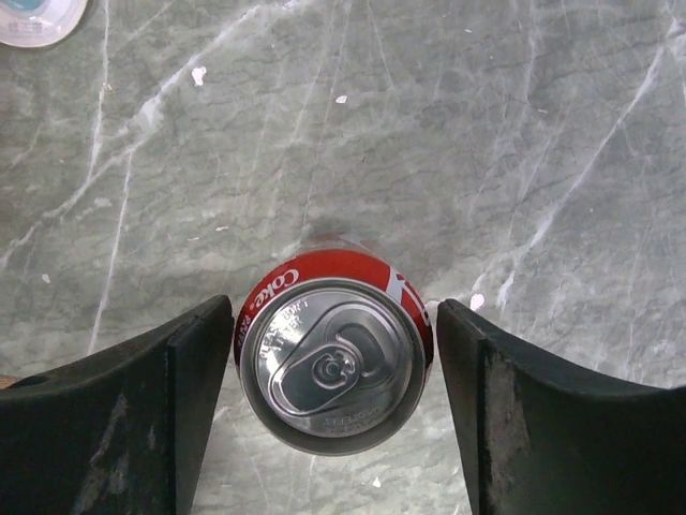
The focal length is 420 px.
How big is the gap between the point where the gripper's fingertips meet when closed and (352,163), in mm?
102

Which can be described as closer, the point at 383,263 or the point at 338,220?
the point at 383,263

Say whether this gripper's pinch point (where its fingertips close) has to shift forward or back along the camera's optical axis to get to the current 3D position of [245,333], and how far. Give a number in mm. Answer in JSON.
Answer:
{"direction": "back", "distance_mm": 26}

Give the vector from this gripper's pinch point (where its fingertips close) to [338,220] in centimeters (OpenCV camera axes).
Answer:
(-0.4, -3.5, 8.2)

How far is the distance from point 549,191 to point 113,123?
24.0 cm

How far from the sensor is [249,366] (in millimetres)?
122

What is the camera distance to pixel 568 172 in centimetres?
23.0

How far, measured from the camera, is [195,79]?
0.727 feet

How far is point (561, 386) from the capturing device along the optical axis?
0.235 ft

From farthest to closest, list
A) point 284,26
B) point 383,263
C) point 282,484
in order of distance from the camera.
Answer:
point 282,484, point 284,26, point 383,263

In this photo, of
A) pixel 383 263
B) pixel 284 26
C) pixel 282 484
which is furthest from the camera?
pixel 282 484

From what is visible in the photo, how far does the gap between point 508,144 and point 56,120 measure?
244mm

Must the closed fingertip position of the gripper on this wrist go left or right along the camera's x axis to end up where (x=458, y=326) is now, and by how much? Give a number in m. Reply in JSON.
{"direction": "right", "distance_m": 0.034}

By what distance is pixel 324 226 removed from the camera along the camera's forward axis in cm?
23.2

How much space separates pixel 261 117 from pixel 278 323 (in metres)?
0.142

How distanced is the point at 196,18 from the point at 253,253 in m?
0.126

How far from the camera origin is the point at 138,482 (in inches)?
3.20

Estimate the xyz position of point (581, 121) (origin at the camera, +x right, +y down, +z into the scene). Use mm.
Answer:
(125, -72, 227)

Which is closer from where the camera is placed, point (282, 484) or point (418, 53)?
point (418, 53)

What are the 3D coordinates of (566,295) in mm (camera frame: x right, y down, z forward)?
(122, 23, 238)

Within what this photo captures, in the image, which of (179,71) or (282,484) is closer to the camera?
(179,71)

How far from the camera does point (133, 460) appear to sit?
79 mm

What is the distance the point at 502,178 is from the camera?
23.0cm

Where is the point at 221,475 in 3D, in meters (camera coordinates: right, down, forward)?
(-0.077, 0.131, 0.248)

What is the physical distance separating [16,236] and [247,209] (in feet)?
0.424

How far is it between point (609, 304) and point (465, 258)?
0.289ft

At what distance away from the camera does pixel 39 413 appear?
0.054 metres
